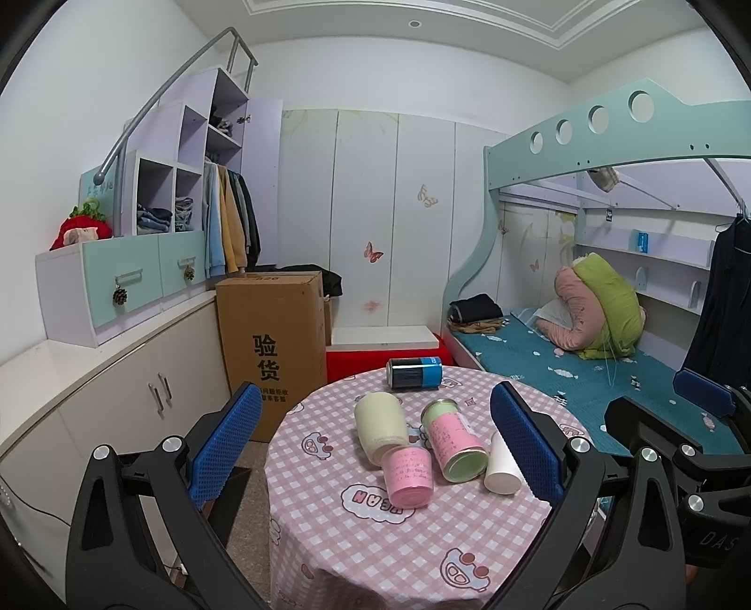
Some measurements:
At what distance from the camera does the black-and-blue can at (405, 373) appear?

Roughly 57.6 cm from the viewpoint.

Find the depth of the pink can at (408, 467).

Depth: 31.0 cm.

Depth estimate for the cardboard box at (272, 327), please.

Its depth is about 114.8 cm.

